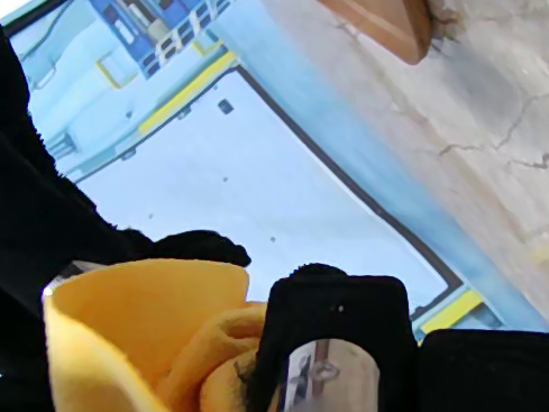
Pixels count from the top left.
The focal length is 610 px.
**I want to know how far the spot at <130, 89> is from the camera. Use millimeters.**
950

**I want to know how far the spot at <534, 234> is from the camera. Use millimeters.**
394

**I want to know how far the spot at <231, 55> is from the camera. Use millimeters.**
904

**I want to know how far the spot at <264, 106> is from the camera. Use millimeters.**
843

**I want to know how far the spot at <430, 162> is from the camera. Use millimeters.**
551

